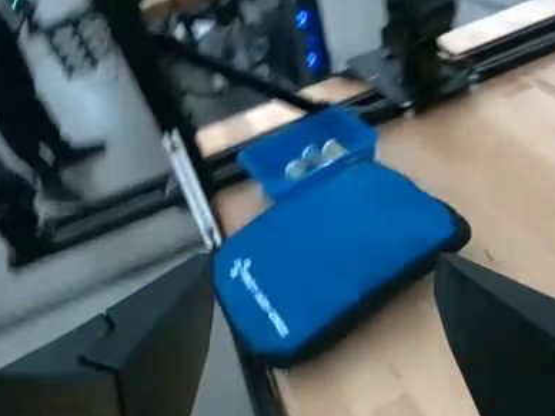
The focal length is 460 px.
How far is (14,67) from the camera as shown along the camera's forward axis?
205.3 cm

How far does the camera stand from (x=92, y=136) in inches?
108.79

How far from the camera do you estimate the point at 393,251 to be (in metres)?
0.415

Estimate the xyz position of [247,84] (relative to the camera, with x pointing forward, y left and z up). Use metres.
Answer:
(0.580, 0.037, 0.156)

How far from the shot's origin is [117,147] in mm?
2587

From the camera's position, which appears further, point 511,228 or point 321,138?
point 321,138

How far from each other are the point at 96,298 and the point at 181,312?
1.907 metres

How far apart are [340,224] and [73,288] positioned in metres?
1.739

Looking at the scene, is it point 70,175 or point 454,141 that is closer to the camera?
point 454,141

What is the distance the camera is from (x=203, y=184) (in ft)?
2.001

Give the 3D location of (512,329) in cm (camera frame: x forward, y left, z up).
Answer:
(7.6, -3.9, -2.0)

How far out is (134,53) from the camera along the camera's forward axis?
51.9cm

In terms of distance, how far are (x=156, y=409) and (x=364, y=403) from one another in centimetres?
34.3

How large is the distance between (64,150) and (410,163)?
2.264 m

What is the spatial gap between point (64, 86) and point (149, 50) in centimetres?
334.9

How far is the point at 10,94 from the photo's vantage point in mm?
2062

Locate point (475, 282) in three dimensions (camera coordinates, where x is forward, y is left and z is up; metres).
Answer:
(0.087, -0.038, -0.014)

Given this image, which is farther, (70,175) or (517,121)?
(70,175)

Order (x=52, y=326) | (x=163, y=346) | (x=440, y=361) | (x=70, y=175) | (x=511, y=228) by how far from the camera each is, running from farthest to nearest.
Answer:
(x=70, y=175), (x=52, y=326), (x=511, y=228), (x=440, y=361), (x=163, y=346)

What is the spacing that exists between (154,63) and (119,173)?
1.969 meters

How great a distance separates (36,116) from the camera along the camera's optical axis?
7.262 feet

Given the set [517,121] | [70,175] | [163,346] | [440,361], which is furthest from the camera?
[70,175]

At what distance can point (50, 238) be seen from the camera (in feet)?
2.128
